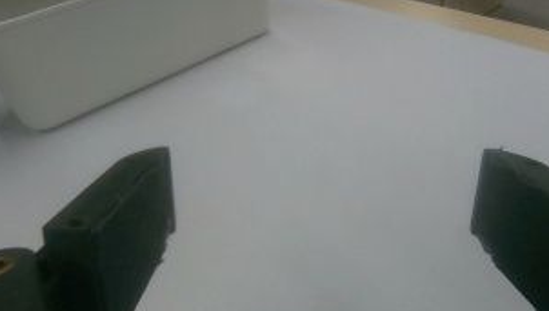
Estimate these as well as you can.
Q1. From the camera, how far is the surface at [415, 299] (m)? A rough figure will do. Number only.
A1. 0.19

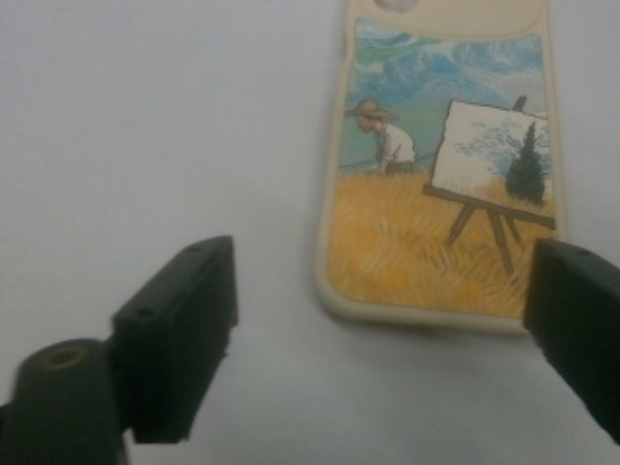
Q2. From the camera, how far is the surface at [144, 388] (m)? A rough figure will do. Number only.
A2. 0.07

